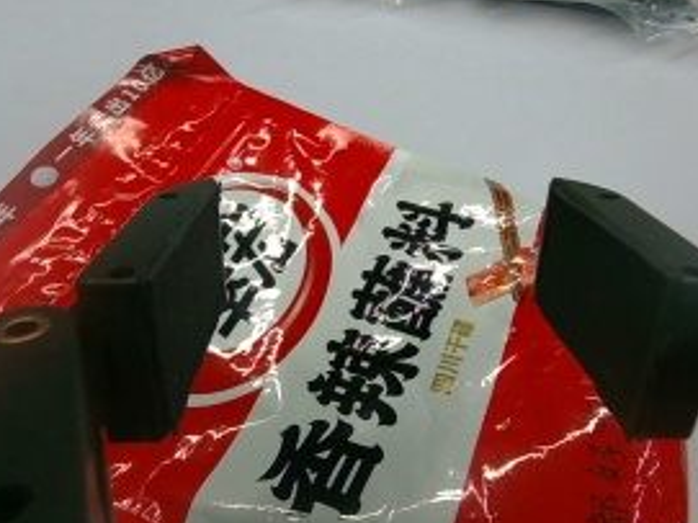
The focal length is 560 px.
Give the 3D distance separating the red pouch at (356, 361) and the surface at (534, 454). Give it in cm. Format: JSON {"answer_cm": 5.1}
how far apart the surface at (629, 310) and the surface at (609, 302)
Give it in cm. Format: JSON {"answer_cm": 0.5}
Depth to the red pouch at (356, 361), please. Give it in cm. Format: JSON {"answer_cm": 15.7}
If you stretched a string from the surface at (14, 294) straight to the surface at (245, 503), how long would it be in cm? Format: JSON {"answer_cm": 8.5}
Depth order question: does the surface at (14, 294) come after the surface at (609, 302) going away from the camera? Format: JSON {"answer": true}
